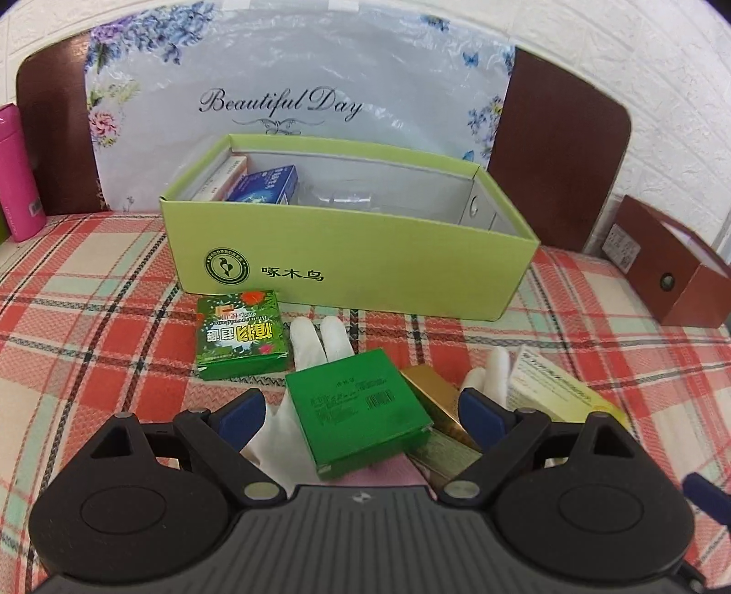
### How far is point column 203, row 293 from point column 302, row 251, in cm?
Straight line: 9.5 centimetres.

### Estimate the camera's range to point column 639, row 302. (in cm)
About 35.4 centimetres.

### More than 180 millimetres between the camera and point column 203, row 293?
Yes

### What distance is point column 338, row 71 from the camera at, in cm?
Roughly 27.6 centimetres from the viewpoint.

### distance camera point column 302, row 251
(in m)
Its depth is about 0.229 metres.

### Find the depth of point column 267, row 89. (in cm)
About 28.1 centimetres from the camera.

